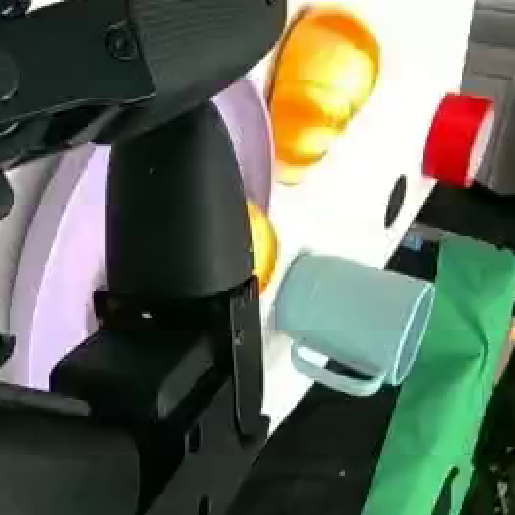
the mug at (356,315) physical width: 4.5 inches
